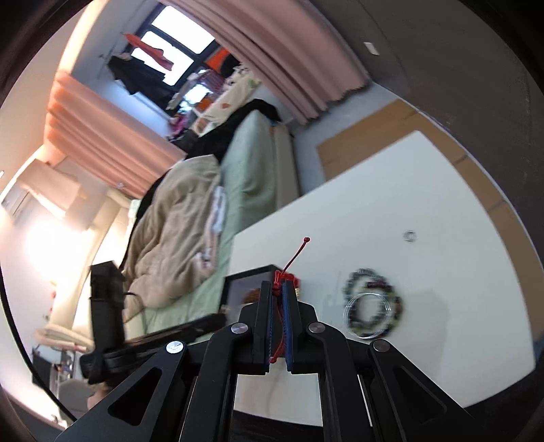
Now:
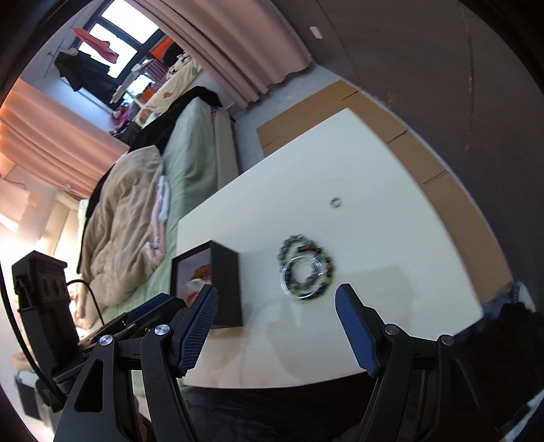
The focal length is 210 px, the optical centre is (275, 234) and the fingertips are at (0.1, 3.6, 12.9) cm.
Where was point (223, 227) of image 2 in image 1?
[282, 249]
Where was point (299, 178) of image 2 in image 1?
[370, 205]
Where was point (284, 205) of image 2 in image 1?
[353, 233]
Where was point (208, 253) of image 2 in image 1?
[266, 277]
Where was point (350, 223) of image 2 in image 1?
[423, 261]
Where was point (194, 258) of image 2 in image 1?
[249, 280]
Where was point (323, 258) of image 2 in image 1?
[392, 298]
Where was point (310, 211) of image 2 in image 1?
[381, 242]
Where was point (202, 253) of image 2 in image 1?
[260, 276]
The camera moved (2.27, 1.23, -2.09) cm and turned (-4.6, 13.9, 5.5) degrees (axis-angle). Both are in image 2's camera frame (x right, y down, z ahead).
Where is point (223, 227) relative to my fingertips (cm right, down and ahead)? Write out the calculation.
In image 1: (282, 249)
Lens distortion: small
Without the rotation = (282, 249) rotated by (4.6, -13.9, -5.5) degrees = (231, 234)
Parallax in x = 231 - 223 = 8 px, too small to triangulate
Depth ~ 36.5 cm
Right of the camera ~ -9.2 cm
Down from the camera ~ -1.2 cm
From the fingertips = (right, down, depth) - fingertips = (-9.2, -1.2, 36.5) - (0.1, 3.6, 12.9) = (-9.3, -4.8, 23.6) cm
Would closing now pinch that exact spot? no
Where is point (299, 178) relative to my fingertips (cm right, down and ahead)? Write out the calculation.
In image 1: (370, 205)
Lens distortion: too large to triangulate
Depth ~ 30.8 cm
Right of the camera ~ 3.7 cm
Down from the camera ~ -8.4 cm
From the fingertips = (right, down, depth) - fingertips = (3.7, -8.4, 30.8) - (0.1, 3.6, 12.9) = (3.6, -12.0, 17.9) cm
Would closing now pinch that exact spot? no
